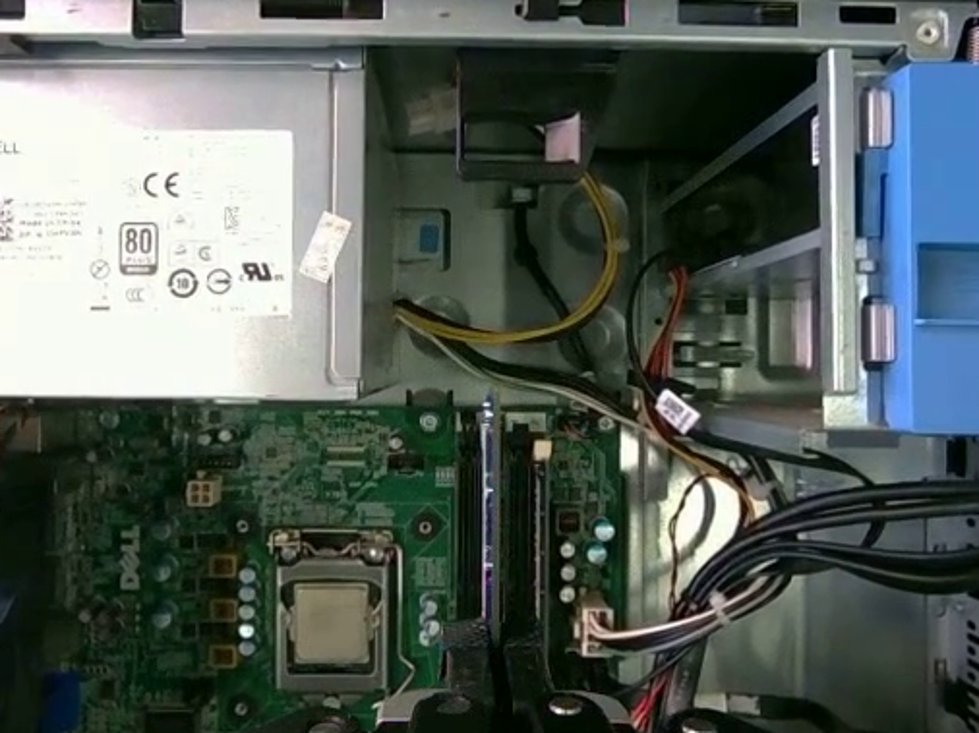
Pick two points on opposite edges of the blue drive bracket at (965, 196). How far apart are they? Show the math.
Physical size ≈ 8.0 cm
Edges: (965, 64), (965, 434)
Size in the image = 434 − 64 = 370 px
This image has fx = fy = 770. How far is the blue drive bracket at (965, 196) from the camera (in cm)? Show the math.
Distance from the camera = focal length × physical size / size in the image = 770 × 8.0 / 370 = 16.6 cm
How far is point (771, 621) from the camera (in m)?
0.33
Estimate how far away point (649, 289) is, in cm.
32.2
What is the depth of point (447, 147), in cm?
32.8
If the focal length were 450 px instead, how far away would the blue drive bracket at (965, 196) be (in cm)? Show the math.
Distance from the camera = focal length × physical size / size in the image = 450 × 8.0 / 370 = 9.7 cm
